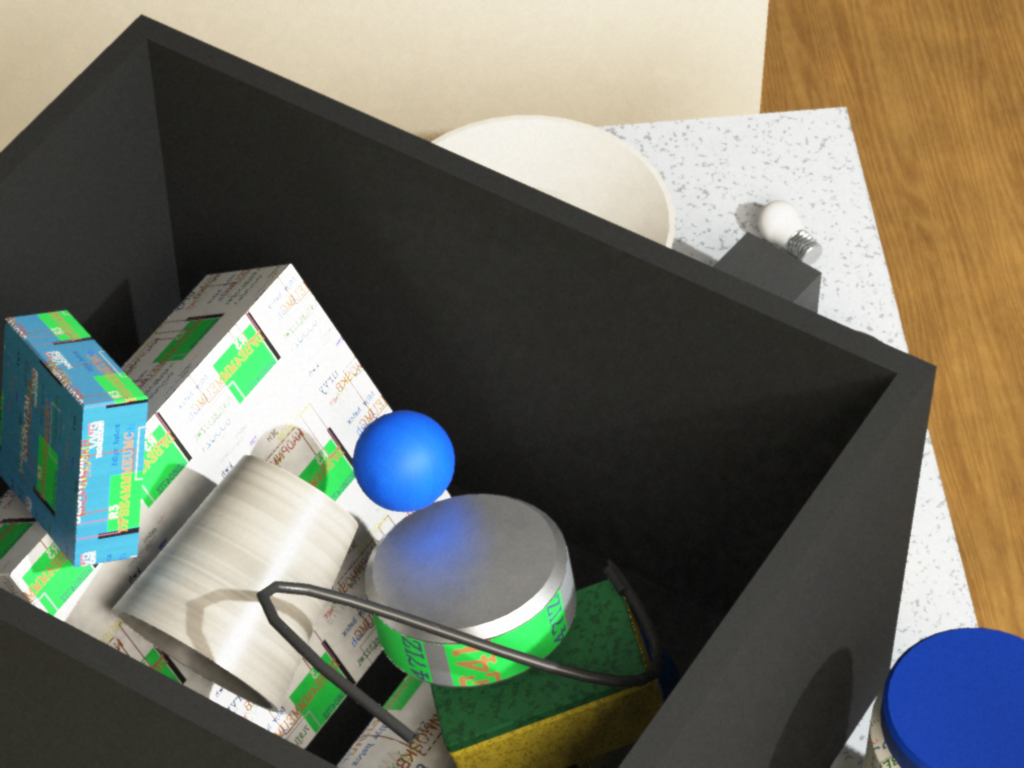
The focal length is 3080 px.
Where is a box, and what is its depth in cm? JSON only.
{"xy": [72, 437], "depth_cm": 122.1}
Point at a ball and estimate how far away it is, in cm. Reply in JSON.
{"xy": [403, 461], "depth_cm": 127.0}
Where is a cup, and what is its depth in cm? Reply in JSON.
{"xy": [227, 576], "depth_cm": 123.4}
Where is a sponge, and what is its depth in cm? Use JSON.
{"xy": [554, 704], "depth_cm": 125.4}
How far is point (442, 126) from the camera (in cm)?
201.0
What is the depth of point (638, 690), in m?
1.26
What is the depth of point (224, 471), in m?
1.33
